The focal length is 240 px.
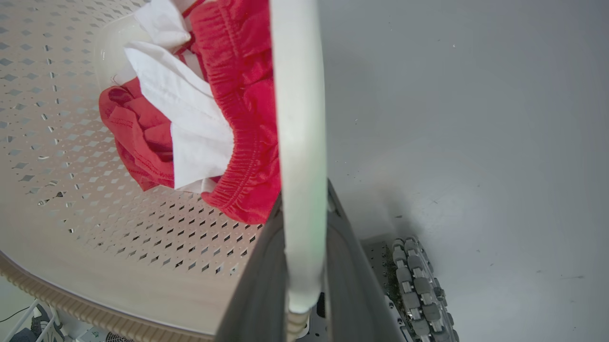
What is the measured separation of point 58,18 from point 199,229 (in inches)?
9.56

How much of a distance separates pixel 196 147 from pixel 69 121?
0.169 meters

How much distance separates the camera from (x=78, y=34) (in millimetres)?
224

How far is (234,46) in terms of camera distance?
0.141 meters

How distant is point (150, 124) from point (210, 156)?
0.072 metres

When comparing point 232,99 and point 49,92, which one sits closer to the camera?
point 232,99

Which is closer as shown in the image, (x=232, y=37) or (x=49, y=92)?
(x=232, y=37)

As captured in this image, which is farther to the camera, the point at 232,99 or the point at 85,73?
the point at 85,73

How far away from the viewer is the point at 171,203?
233 millimetres

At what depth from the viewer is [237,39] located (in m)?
0.140

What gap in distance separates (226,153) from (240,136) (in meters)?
0.027

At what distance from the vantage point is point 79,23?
22.1cm

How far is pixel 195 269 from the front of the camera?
0.185 m

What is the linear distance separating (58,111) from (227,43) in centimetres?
21.4

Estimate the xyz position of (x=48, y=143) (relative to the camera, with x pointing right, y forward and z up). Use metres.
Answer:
(-0.242, 0.213, 0.024)

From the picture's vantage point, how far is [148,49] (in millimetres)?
167

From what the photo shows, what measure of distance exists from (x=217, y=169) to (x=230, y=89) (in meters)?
0.062

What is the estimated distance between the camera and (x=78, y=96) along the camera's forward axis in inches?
9.29

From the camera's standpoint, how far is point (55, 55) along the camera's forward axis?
21.5 centimetres

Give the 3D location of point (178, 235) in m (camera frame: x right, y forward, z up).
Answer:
(-0.110, 0.206, -0.060)

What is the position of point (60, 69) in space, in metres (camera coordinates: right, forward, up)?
(-0.240, 0.221, 0.099)
